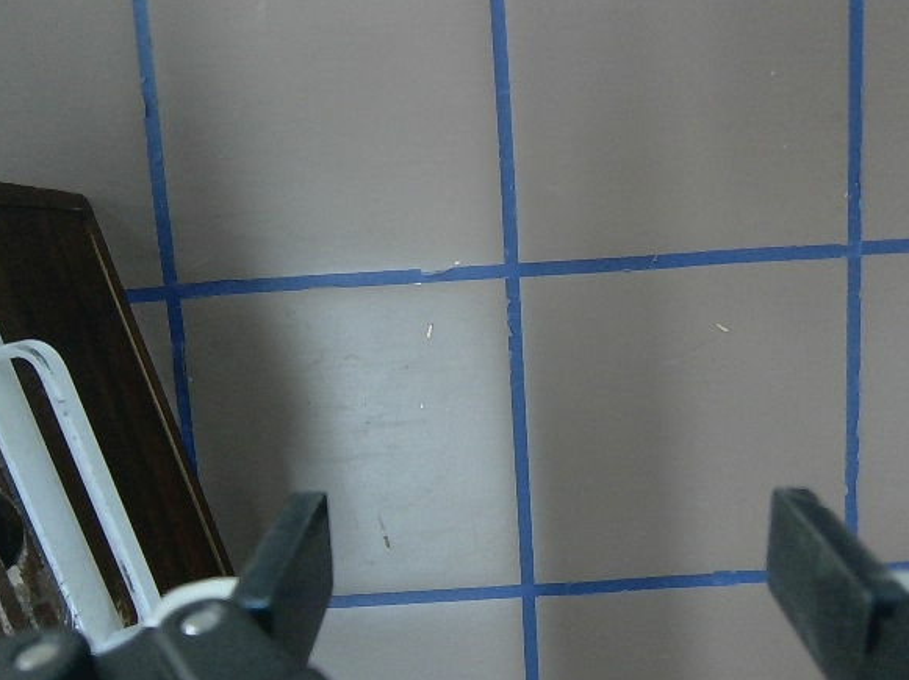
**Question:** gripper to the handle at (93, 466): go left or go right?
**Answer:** left

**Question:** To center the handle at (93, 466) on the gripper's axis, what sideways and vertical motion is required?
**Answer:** left 0.212 meters and down 0.068 meters

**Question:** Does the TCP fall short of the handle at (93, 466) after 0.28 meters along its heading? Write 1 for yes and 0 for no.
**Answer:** 0

